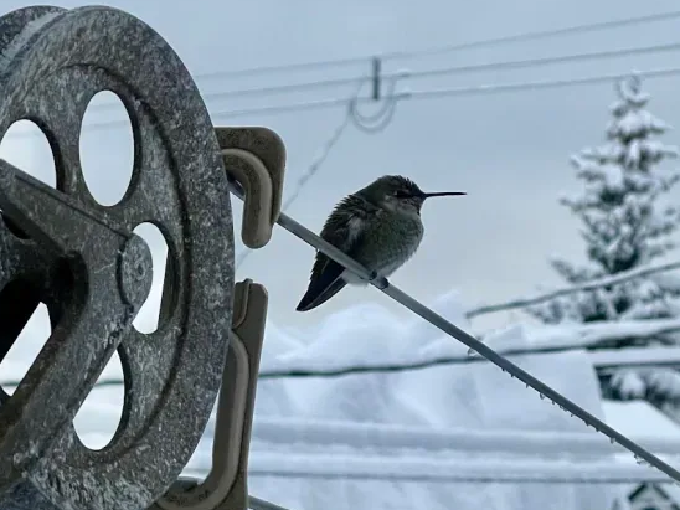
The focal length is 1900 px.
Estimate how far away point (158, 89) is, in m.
0.50
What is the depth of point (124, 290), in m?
0.48
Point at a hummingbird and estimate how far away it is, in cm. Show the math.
Position in the image: (369, 235)
Edge pixels: (295, 309), (418, 186)
Apparent size = √((418 - 295)² + (309 - 186)²) = 174 px
Physical size ≈ 7.5 cm
Depth = focal length · physical size / apparent size = 1900 · 7.5 / 174 = 81.9 cm
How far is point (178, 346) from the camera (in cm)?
51.2
